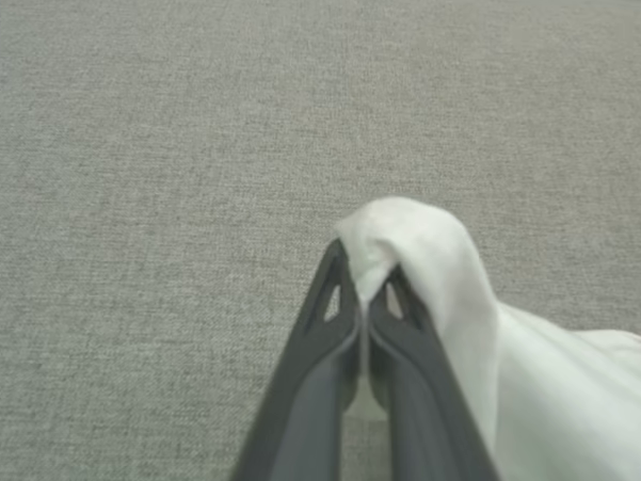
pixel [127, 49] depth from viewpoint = 25.3 cm.
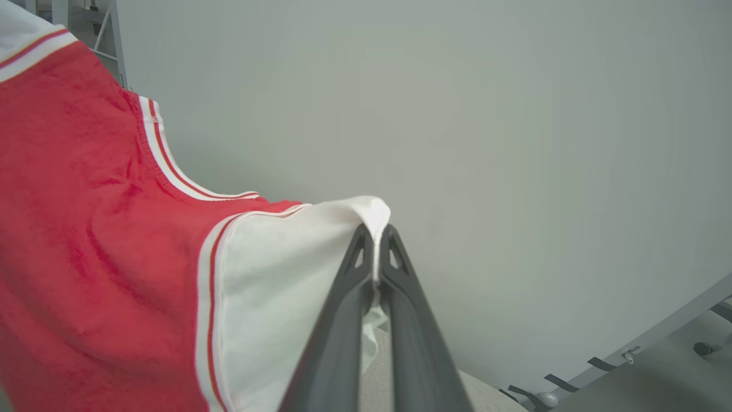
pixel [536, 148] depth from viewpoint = 37.1 cm.
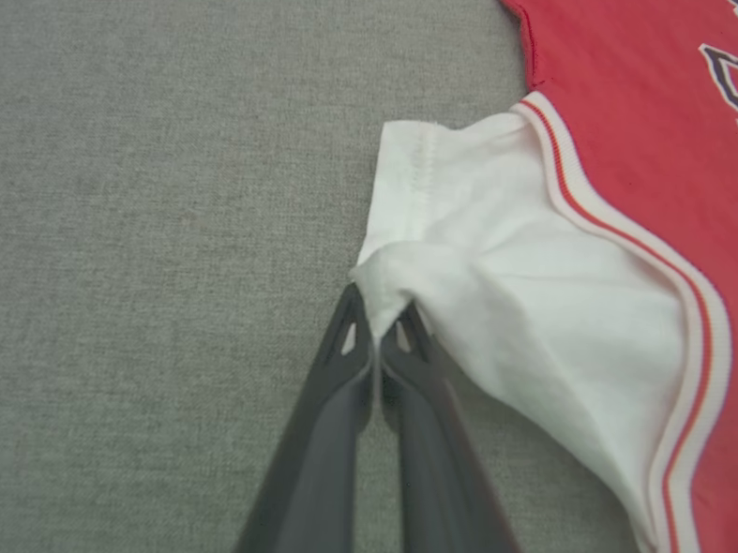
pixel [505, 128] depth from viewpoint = 16.8 cm.
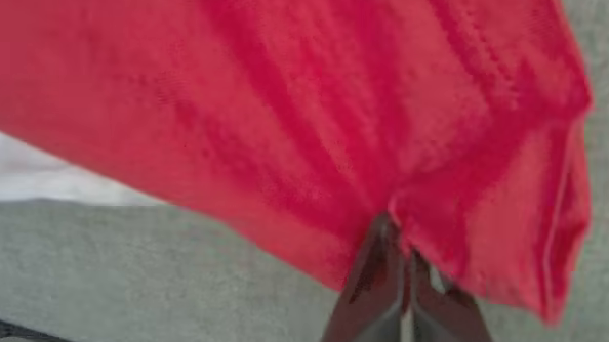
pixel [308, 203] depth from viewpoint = 10.3 cm.
